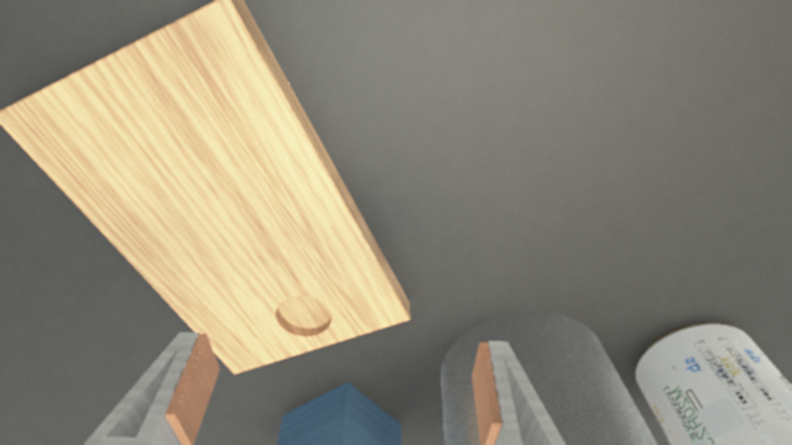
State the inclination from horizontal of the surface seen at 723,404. Approx. 90°
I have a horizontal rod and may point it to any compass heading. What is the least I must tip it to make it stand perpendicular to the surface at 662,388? Approx. 0°
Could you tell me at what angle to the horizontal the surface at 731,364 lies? Approx. 90°
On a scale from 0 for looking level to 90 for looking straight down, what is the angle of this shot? Approx. 57°
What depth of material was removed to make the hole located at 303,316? Approx. 0.5 cm
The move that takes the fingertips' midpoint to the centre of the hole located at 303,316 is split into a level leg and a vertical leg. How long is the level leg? Approx. 5.9 cm
